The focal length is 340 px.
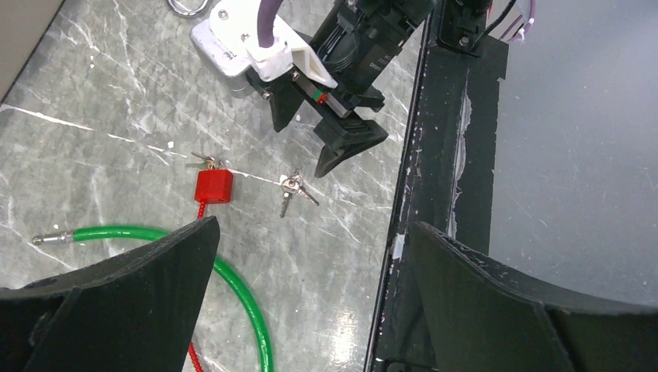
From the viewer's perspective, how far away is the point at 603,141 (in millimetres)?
494

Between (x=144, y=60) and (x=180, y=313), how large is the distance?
1.165ft

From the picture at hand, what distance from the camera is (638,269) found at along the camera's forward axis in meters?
0.446

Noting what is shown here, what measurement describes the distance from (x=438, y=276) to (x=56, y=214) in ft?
1.170

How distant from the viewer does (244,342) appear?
0.321m

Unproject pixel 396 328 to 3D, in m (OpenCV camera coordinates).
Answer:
(0.073, 0.149, 0.355)

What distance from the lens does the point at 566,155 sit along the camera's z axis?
470 mm

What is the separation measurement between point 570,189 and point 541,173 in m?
0.049

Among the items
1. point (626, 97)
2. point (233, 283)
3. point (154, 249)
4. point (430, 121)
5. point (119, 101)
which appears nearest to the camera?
point (154, 249)

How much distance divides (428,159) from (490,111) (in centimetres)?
12.5

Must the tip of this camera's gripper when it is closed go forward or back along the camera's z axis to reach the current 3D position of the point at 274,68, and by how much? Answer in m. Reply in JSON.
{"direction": "forward", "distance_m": 0.027}

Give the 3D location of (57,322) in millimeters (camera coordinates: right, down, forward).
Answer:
(-50, 25, 61)

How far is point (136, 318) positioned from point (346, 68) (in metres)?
0.197

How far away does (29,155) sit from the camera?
0.322 m

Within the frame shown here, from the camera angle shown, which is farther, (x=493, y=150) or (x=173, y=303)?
(x=493, y=150)

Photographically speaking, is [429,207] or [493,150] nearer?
[429,207]

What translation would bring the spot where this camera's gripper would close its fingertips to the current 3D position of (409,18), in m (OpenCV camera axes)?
(0.060, -0.130, 0.072)

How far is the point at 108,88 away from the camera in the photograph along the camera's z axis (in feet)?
1.165

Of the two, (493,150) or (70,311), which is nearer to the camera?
(70,311)

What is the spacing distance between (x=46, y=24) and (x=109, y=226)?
9.08 inches

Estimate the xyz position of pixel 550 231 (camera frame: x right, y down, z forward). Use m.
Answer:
(0.288, 0.056, 0.430)

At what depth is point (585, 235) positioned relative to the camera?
0.441m

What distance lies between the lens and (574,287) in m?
0.416

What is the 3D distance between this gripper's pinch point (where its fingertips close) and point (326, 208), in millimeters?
225

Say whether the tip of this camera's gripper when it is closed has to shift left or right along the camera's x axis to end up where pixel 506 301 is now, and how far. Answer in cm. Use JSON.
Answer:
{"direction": "right", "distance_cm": 4.4}

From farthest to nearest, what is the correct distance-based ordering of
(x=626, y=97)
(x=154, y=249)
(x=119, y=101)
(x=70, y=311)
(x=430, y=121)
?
(x=626, y=97) > (x=430, y=121) > (x=119, y=101) > (x=154, y=249) > (x=70, y=311)

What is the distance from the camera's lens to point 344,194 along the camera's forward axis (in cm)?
38.3
